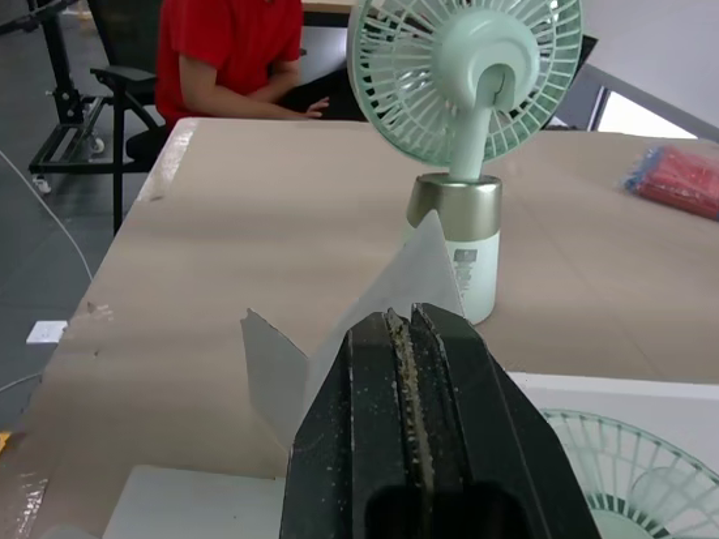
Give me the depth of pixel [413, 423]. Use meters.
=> 0.064
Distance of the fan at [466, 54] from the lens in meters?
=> 0.278
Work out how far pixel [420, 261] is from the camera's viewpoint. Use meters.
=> 0.146
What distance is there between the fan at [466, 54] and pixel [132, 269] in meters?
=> 0.278
